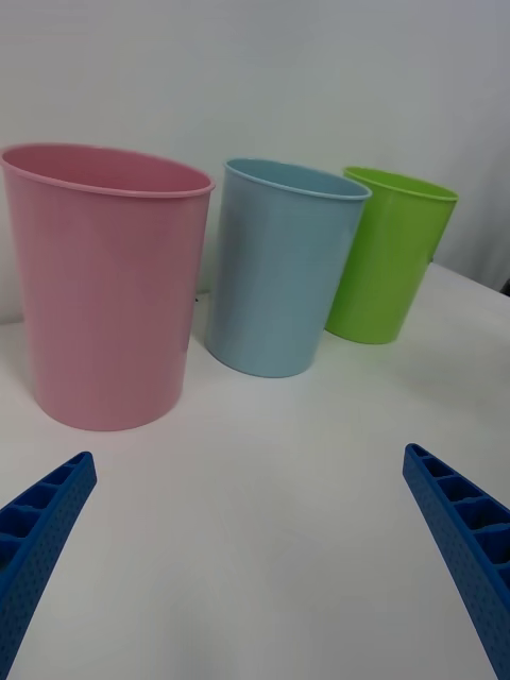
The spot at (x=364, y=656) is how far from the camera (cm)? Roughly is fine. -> ~28 centimetres
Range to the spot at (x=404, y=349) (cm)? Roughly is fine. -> ~63 centimetres
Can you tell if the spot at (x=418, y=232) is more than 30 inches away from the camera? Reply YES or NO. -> NO
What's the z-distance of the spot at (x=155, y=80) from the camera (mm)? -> ~440 millimetres
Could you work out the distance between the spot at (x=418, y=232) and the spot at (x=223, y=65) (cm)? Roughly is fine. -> ~31 centimetres
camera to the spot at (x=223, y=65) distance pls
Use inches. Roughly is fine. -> ~19 inches
